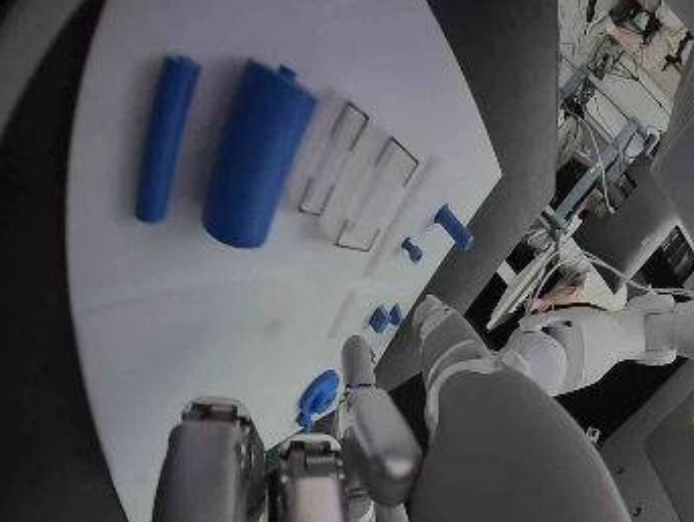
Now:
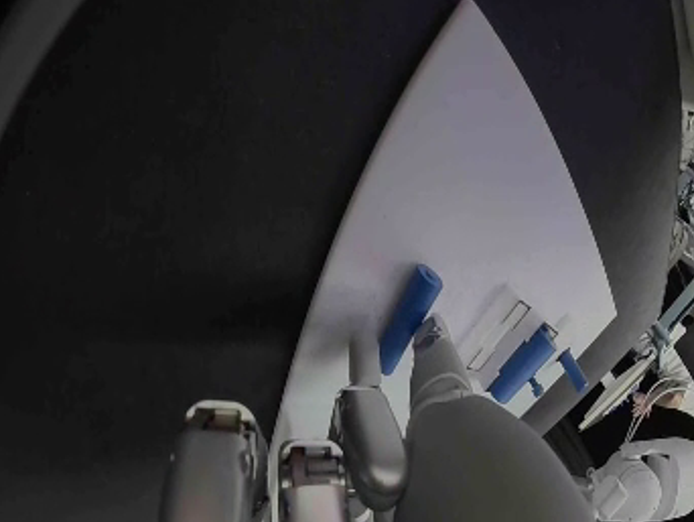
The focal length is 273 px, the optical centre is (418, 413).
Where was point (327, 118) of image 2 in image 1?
out of view
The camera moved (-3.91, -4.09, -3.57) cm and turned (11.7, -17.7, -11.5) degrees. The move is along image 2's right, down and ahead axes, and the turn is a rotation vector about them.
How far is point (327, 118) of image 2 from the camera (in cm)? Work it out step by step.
In image 1: out of view, so can't triangulate
Depth ≈ 6.5 cm
